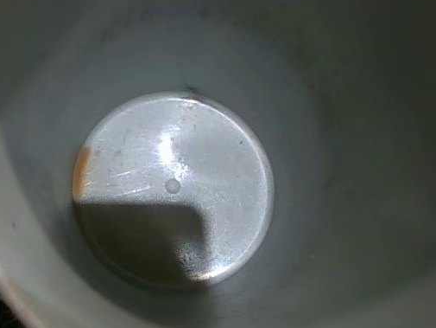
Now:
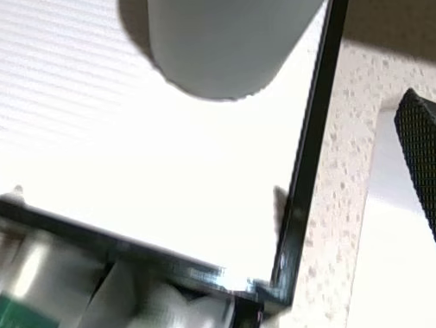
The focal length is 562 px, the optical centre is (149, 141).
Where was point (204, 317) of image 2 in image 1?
out of view
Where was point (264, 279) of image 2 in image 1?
out of view
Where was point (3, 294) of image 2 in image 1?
out of view
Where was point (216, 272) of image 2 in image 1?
out of view
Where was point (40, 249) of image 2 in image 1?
out of view
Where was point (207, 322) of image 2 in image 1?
out of view
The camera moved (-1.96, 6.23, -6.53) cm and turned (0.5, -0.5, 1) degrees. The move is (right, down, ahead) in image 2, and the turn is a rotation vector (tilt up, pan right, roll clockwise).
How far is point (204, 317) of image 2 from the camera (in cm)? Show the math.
In image 1: out of view, so can't triangulate
Estimated depth: about 22.9 cm
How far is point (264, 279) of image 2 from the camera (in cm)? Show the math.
In image 1: out of view, so can't triangulate
Estimated depth: about 20.2 cm
